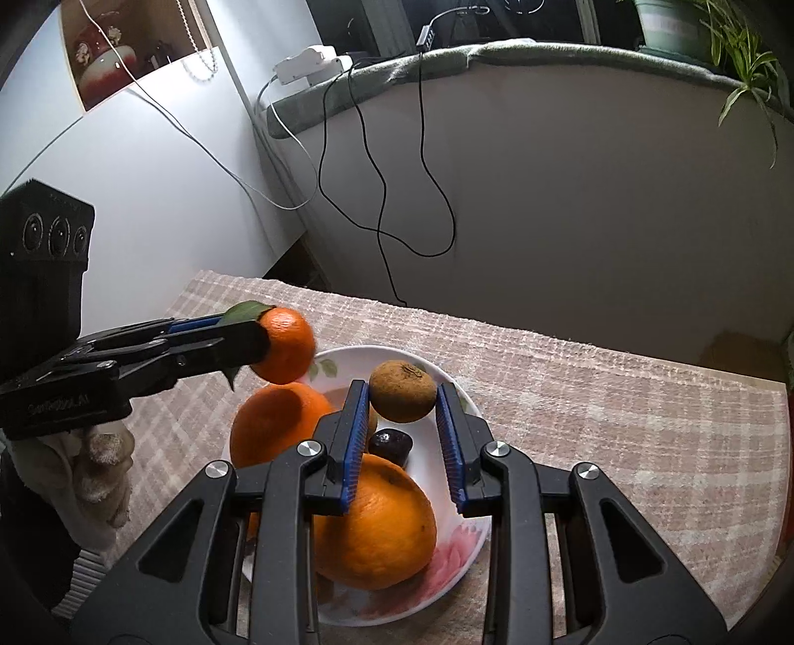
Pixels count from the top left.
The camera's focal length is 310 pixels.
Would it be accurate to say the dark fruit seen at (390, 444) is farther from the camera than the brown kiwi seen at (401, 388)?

yes

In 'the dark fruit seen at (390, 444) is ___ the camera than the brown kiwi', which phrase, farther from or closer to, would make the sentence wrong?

closer to

